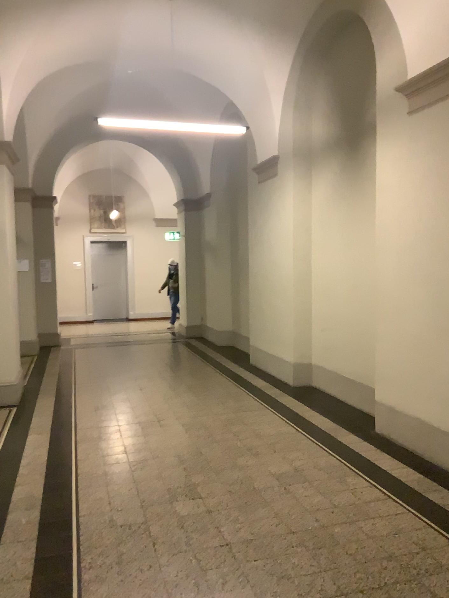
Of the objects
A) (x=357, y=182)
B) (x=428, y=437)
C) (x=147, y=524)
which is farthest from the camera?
(x=357, y=182)

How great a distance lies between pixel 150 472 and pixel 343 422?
1996 millimetres

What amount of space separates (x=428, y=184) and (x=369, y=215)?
0.78m

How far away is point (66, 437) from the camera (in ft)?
15.2

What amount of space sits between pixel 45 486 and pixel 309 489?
1.87 meters

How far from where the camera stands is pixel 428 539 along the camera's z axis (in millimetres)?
2924

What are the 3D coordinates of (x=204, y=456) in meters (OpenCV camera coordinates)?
(-0.16, 1.29, 4.17)

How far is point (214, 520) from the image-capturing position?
315cm

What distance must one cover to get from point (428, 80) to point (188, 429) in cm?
359

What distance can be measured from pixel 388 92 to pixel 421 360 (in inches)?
91.3

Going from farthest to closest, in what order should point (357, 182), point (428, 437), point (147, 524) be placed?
point (357, 182) > point (428, 437) > point (147, 524)

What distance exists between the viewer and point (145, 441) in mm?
4531

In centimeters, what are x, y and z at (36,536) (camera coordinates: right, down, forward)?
(-110, 139, 299)

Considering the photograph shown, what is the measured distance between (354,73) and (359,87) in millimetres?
187

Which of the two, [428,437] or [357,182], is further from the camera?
[357,182]

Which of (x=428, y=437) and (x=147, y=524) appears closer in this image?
(x=147, y=524)

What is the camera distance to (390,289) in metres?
4.40

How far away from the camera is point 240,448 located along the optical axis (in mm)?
4314

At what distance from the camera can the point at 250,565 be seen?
2689mm

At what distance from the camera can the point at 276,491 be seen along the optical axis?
3.52m

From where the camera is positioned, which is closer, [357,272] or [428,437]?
[428,437]

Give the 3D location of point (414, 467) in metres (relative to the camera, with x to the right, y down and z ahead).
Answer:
(1.44, 1.28, 3.87)

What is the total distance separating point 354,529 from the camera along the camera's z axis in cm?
302
